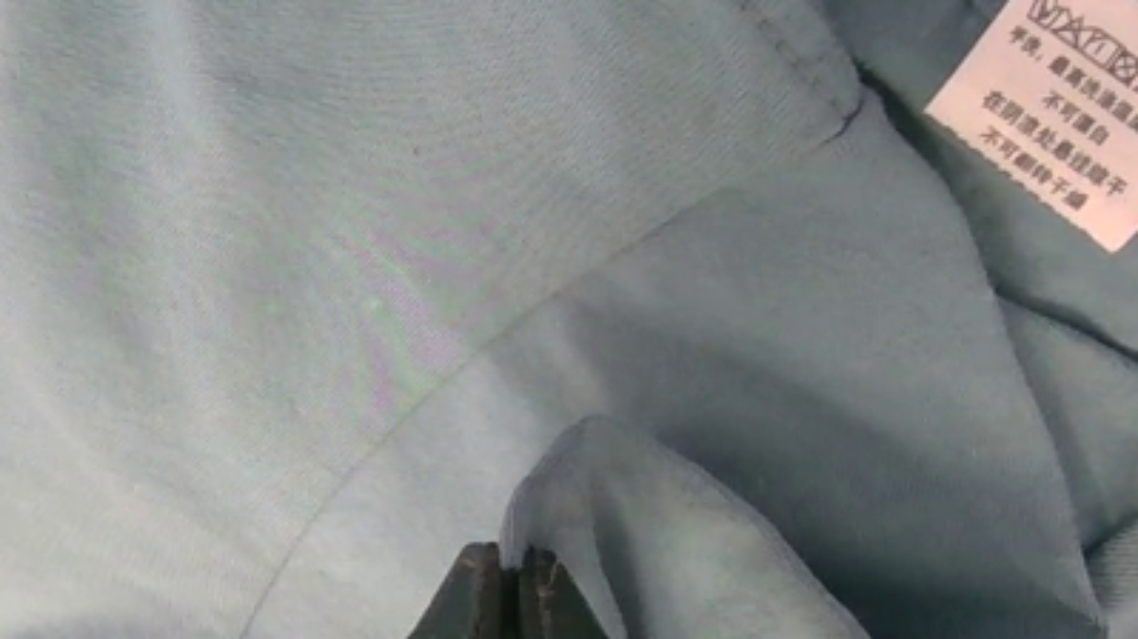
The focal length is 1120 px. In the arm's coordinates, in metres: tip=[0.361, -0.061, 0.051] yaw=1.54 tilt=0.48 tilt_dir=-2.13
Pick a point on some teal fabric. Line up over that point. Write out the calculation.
Teal fabric: pixel (437, 166)
Where the gripper would land: (590, 442)
Error right in the picture ~ -0.023 m
Error up in the picture ~ 0.042 m
Picture right, in the arm's axes = (cos(yaw), sin(yaw)) = (cos(1.54), sin(1.54)) = (0.031, 1.000)
Picture up, in the arm's axes = (-sin(yaw), cos(yaw)) = (-1.000, 0.031)
Move = error right * picture right + error up * picture up = -0.023 * (0.031, 1.000) + 0.042 * (-1.000, 0.031) = (-0.043, -0.022) m
Target = tip + move = (0.361, -0.061) + (-0.043, -0.022) = (0.318, -0.083) m
Length of the move = sqrt((-0.043)**2 + (-0.022)**2) = 0.048 m
Already lined up (within 0.02 m)? 0.048 >= 0.02, so no
